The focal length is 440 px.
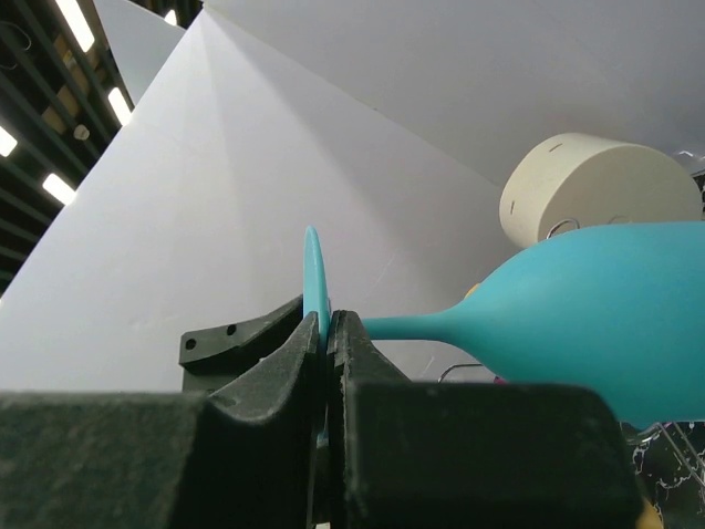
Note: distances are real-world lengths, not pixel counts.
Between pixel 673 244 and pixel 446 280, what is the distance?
84.5 centimetres

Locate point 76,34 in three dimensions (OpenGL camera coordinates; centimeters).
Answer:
(-150.4, 125.3, -236.4)

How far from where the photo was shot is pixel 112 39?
1149mm

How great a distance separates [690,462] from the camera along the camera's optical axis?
50.2cm

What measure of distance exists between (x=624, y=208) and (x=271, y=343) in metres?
0.583

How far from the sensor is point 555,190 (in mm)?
613

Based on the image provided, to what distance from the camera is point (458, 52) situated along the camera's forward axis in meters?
0.771

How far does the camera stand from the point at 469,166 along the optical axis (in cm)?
104.4

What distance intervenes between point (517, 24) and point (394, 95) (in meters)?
0.315

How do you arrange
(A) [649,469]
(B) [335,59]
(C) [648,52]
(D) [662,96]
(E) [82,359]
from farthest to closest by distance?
1. (B) [335,59]
2. (E) [82,359]
3. (D) [662,96]
4. (C) [648,52]
5. (A) [649,469]

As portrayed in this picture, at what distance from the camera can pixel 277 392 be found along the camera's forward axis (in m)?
0.076

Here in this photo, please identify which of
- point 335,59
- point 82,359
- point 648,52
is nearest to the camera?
point 648,52

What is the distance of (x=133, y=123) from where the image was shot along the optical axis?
0.866m

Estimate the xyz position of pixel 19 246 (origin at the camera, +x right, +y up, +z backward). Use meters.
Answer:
(-2.211, 0.121, -2.861)

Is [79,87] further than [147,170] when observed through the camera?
Yes

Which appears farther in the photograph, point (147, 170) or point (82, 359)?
point (147, 170)

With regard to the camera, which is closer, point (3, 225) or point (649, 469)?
point (649, 469)

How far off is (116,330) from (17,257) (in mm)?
2657

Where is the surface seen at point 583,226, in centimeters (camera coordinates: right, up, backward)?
(33.6, 5.5, -62.9)

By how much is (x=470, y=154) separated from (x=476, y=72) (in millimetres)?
238

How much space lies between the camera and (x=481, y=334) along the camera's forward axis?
158 mm

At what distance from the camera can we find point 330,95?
97.9 centimetres

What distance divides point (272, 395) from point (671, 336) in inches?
5.26
